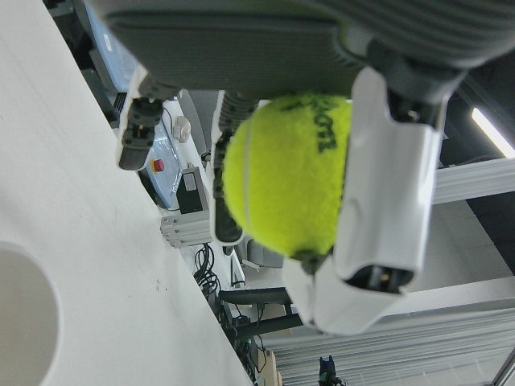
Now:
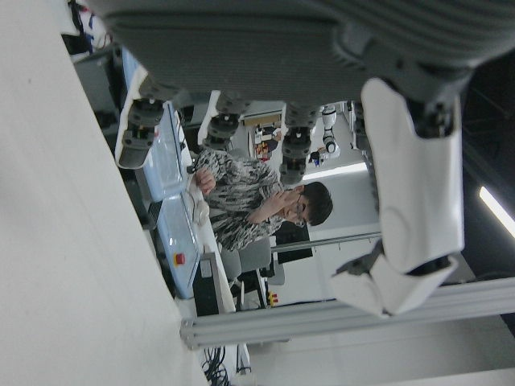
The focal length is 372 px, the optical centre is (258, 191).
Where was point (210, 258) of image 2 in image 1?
[194, 172]
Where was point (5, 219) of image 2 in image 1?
out of view
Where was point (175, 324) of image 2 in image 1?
[154, 220]
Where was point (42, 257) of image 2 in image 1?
out of view
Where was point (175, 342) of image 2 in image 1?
[155, 237]
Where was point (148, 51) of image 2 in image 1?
on the gripper
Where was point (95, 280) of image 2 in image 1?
[47, 150]
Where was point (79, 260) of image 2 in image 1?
[23, 123]
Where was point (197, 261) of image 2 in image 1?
[179, 172]
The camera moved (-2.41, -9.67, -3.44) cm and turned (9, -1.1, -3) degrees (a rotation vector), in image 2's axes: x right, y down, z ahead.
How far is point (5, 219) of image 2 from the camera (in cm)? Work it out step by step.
Same point in image 1: out of view, so can't triangulate
Depth by eye ≈ 31.6 cm
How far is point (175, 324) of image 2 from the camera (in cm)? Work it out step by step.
Same point in image 1: (154, 220)
Lens distortion: small
With the camera's turn undone = (154, 220) rotated by (-9, 1.1, 3) degrees = (156, 274)
Parallax in y = 274 - 324 = -50 px
Pixels from centre = 274 - 191 = 83 px
Depth = (focal length · move down - pixels from centre · move ahead) / parallax = (372 · (-9.67) - 83 · (-3.44)) / (-50) = (-3597.24 - (-285.52)) / (-50) = -3311.72 / (-50) = 66.2 cm
